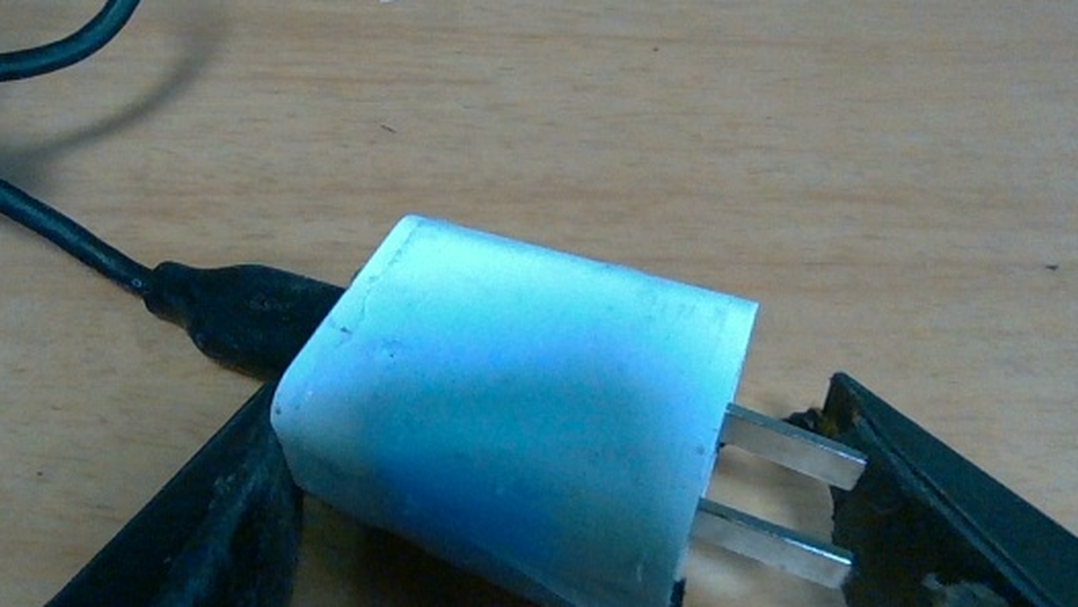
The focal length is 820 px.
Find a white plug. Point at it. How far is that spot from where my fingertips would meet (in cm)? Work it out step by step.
Where the fingertips would meet: at (553, 406), depth ≈ 10.2 cm
White plug: at (509, 405), depth ≈ 8.7 cm
Forward = object depth - fingertip depth = 8.7 - 10.2 = -1.5 cm
Right of the fingertips ≈ -0.6 cm
Down from the fingertips ≈ -0.3 cm
Distance = √(forward² + right² + down²) = √((-1.5)² + (-0.6)² + (-0.3)²) = 1.6 cm
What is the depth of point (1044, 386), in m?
0.13
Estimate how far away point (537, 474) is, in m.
0.08
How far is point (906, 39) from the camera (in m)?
0.19
